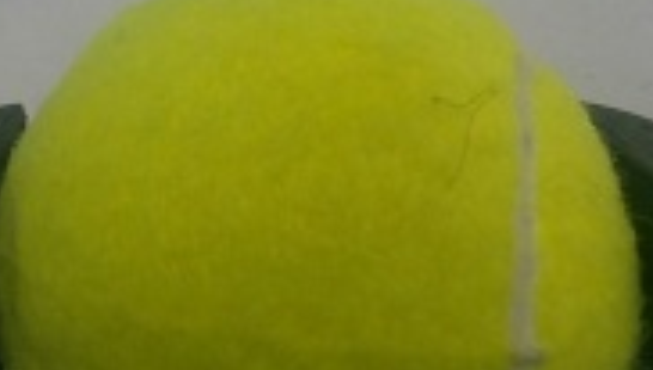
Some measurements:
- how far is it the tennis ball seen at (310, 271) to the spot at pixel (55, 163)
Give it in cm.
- around 2.8cm
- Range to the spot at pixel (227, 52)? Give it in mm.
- around 74mm
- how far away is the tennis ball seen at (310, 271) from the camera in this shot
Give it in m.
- around 0.066m
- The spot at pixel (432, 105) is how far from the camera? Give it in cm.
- around 7.2cm
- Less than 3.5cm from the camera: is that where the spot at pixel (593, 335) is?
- no
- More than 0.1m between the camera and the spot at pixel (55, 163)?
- no
